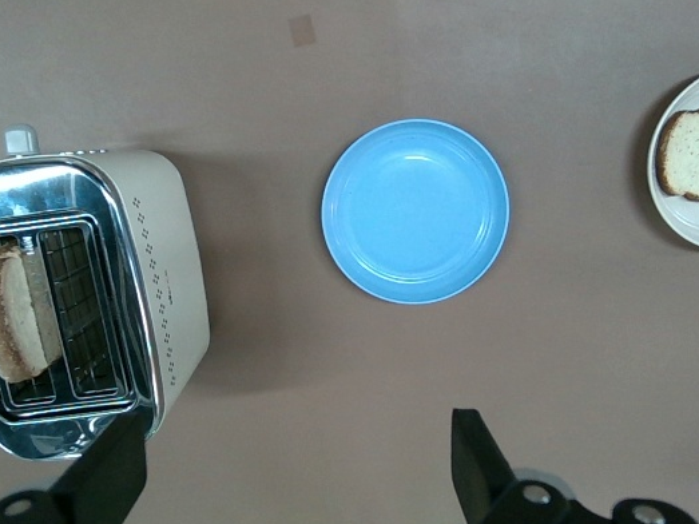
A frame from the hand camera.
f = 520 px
**Question:** The blue plate vs the toaster, which is nearer the lens?
**Answer:** the toaster

**Question:** Hey, how wide's the blue plate?
**Answer:** 19.9 cm

**Question:** If you stretched a string from the blue plate at pixel column 414, row 206 straight to the toaster at pixel column 99, row 218, how long would it be?
**Answer:** 31.8 cm

